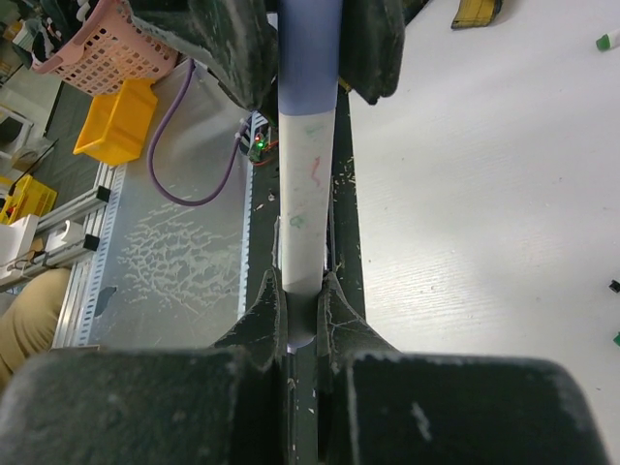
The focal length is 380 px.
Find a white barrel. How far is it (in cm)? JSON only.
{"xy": [305, 194], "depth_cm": 9.6}
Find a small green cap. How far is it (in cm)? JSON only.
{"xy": [605, 41], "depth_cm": 33.1}
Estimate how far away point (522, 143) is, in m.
0.347
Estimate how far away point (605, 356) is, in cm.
26.3
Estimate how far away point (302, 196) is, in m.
0.097
